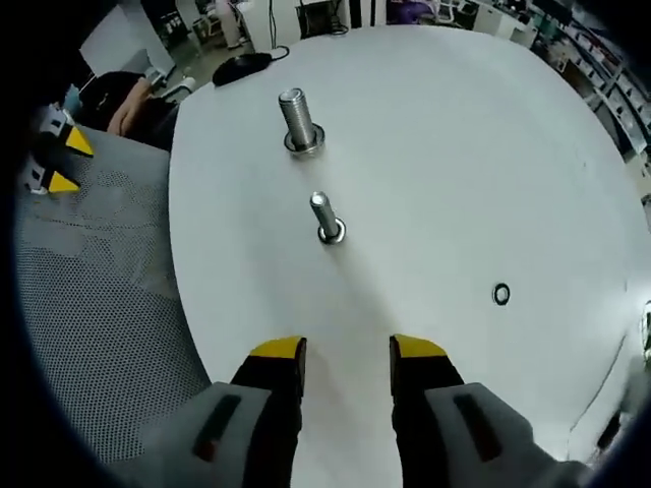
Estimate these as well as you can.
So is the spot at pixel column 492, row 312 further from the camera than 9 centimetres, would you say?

yes

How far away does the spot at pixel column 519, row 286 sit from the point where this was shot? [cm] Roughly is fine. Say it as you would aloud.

fourteen centimetres

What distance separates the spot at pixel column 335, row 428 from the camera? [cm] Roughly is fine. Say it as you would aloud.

twelve centimetres

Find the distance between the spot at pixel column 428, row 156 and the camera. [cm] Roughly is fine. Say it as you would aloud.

seventeen centimetres

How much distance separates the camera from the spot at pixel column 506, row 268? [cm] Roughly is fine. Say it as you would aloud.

fourteen centimetres

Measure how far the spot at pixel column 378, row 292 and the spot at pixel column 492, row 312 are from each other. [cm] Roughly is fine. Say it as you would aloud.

ten centimetres

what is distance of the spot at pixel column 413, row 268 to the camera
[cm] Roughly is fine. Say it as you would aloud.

fifteen centimetres

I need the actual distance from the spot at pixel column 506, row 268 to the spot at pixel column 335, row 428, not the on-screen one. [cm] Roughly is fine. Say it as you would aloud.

nineteen centimetres

